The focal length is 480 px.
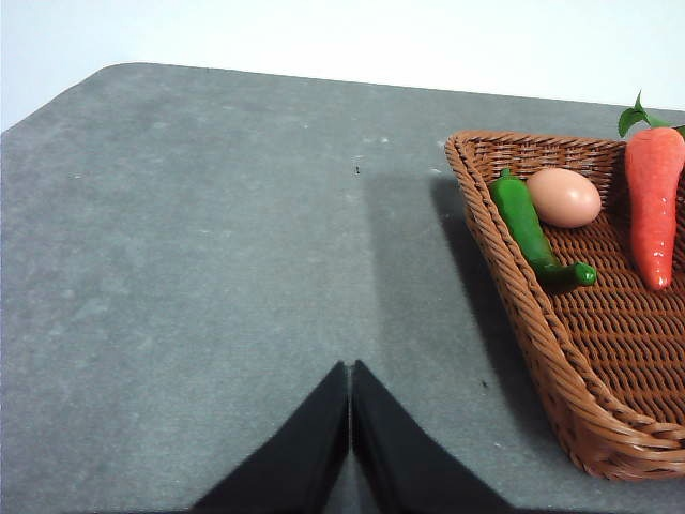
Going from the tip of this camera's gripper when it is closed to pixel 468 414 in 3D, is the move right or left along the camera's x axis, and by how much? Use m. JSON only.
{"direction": "right", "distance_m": 0.060}

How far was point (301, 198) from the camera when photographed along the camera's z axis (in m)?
0.42

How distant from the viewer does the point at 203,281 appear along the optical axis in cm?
32.4

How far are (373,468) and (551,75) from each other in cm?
74.3

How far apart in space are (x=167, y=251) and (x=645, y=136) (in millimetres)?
372

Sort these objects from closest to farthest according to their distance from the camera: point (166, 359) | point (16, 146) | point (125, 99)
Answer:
point (166, 359)
point (16, 146)
point (125, 99)

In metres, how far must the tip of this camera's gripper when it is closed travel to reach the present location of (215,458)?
0.13

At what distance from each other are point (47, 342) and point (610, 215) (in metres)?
0.42

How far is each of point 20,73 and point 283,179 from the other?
1.656ft

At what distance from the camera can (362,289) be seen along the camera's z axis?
33.0 cm

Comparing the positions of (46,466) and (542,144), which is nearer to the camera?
(46,466)

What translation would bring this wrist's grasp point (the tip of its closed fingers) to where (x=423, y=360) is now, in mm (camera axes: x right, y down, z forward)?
(41, 30, 159)

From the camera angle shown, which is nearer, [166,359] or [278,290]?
[166,359]

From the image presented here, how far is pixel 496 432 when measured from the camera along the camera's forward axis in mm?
247

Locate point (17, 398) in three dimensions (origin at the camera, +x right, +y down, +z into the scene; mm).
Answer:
(-164, 70, 240)

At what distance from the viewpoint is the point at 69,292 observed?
304 millimetres

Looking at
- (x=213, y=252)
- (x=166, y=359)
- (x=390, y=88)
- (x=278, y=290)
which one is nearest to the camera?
(x=166, y=359)

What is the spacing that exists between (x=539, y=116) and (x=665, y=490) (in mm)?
527

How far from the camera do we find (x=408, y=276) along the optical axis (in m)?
0.34

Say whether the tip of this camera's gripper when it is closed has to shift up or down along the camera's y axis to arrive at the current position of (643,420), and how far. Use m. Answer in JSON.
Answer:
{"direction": "down", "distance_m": 0.030}

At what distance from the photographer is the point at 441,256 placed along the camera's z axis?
36.8 centimetres

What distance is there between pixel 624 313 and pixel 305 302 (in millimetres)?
204

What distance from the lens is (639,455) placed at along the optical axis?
0.570 feet

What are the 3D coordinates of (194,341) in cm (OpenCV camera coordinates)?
(-9.0, 4.8, 28.1)

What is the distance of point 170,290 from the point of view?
313mm

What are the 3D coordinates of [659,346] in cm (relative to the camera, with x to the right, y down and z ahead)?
(18.4, 5.3, 29.0)
